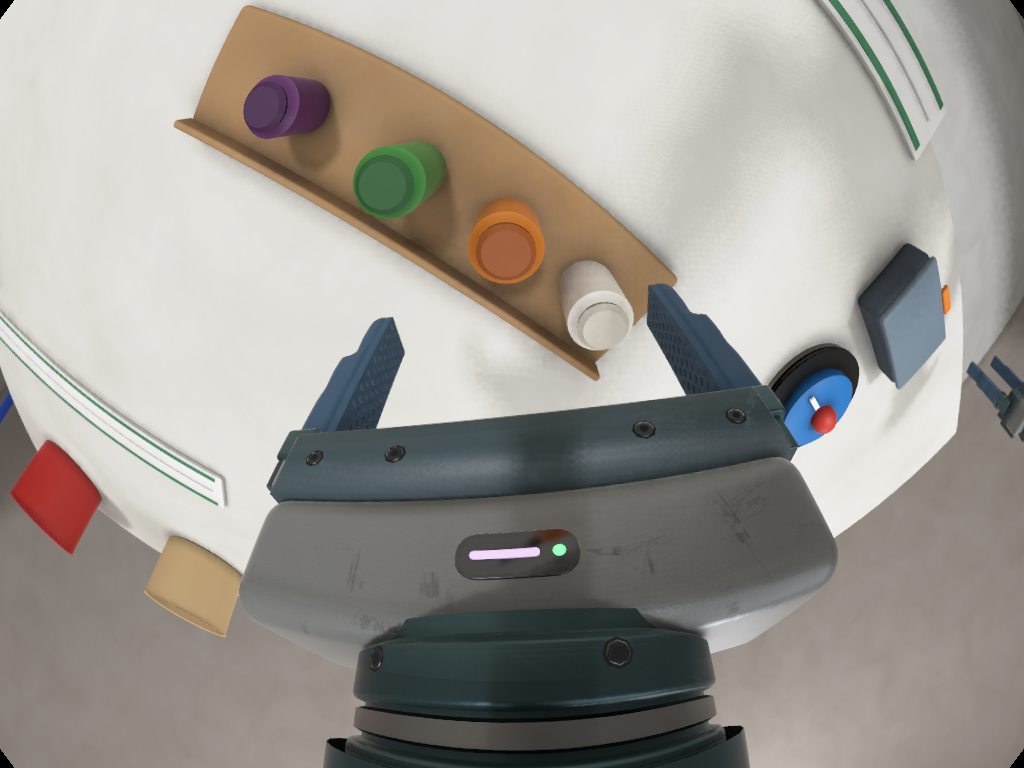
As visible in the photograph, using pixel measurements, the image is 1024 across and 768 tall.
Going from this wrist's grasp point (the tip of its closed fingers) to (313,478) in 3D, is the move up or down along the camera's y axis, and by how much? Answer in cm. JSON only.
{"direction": "down", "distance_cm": 4.9}

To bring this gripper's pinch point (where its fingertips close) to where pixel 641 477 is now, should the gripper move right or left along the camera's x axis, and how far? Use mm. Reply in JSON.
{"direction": "right", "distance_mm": 19}

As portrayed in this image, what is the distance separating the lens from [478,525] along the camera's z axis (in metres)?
0.059

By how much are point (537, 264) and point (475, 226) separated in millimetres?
51

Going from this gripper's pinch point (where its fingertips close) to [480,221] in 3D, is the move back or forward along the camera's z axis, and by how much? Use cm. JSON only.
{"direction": "forward", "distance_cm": 7.9}

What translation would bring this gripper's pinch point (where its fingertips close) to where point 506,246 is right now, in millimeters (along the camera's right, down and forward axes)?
(-8, -62, 78)

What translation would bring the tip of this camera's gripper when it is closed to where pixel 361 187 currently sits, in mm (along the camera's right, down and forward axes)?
(-93, -88, 30)

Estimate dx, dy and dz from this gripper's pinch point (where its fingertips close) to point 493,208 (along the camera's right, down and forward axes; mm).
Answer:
(-17, -98, 91)

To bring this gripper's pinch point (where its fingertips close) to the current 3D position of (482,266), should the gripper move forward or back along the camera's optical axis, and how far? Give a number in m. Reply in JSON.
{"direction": "forward", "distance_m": 0.088}

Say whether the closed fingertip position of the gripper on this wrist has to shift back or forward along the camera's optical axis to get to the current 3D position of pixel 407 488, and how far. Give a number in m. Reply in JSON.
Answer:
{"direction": "back", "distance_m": 0.094}

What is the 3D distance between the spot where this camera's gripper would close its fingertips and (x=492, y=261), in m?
0.101

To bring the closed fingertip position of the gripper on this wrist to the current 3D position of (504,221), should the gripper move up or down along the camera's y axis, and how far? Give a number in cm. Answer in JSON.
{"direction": "up", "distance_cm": 7.9}

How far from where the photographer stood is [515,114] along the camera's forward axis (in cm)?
25.5

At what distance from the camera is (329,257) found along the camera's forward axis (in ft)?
1.076

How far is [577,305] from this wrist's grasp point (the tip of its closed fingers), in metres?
0.122

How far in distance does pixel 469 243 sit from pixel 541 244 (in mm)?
50

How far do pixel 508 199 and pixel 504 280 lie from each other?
0.072m

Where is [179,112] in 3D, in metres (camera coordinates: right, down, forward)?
(-0.342, -0.279, 0.207)

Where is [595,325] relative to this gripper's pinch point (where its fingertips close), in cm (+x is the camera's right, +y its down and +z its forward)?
(5.6, -1.4, 10.7)

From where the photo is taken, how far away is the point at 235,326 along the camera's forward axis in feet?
1.213
